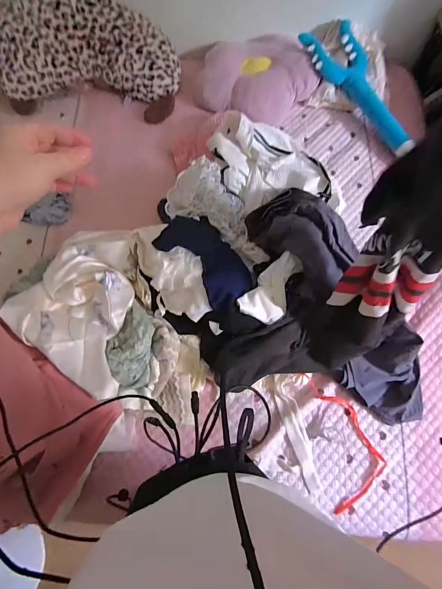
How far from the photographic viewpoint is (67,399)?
2.029ft

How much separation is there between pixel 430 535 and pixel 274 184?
93.1cm

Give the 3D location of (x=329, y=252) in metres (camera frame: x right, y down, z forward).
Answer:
(0.282, -0.108, 0.810)

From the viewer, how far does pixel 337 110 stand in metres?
1.072

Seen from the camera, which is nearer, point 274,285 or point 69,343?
point 69,343

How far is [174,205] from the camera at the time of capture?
886 millimetres

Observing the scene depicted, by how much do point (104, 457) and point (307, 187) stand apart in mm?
873

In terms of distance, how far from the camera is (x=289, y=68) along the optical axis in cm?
103.1

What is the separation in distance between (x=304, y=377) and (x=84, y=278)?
0.602m

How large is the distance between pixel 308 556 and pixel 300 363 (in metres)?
0.520

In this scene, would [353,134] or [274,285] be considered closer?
[274,285]

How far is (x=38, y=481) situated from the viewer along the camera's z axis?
0.547m

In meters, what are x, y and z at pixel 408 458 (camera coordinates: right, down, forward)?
(0.434, 0.380, 0.718)

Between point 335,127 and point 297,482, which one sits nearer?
point 297,482

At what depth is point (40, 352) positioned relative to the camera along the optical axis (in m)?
0.690

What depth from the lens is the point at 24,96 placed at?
42.48 inches

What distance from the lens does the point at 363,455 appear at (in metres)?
0.719

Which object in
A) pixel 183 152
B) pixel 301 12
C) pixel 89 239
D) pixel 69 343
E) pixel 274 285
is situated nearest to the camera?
pixel 69 343

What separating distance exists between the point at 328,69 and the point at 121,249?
916 millimetres

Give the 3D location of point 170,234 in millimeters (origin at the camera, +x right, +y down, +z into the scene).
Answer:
(-129, -153, 790)

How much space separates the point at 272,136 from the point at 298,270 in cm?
44.3

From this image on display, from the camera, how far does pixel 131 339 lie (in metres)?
0.694

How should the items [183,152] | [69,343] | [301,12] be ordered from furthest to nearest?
[301,12], [183,152], [69,343]
